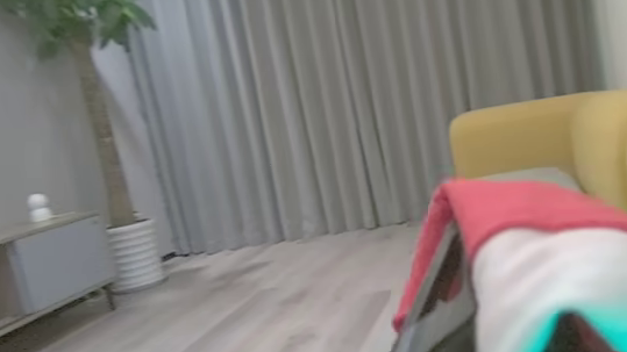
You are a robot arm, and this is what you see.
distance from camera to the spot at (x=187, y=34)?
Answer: 158.5 in
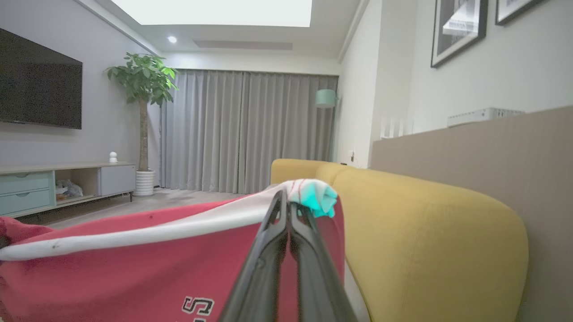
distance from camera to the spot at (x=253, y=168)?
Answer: 148.0 in
